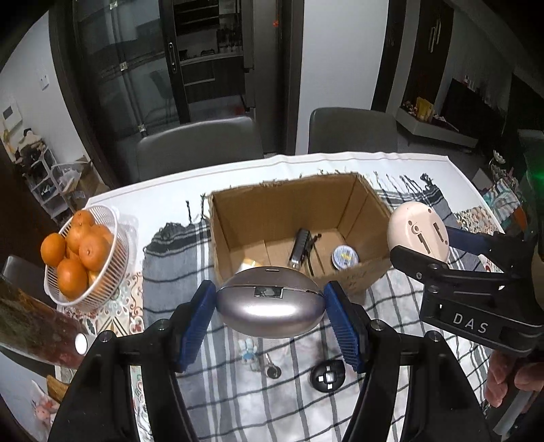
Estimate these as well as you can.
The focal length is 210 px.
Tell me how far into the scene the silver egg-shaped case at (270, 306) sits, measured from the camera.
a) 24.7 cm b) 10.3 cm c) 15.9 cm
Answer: b)
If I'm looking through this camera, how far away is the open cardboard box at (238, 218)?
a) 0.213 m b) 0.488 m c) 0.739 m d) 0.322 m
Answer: d)
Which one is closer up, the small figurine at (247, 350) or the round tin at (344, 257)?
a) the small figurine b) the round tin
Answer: a)
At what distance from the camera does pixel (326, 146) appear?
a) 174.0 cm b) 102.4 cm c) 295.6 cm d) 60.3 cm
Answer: d)
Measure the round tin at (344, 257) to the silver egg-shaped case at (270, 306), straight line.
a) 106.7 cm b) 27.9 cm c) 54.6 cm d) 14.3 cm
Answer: b)
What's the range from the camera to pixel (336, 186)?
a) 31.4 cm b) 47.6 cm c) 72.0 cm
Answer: a)
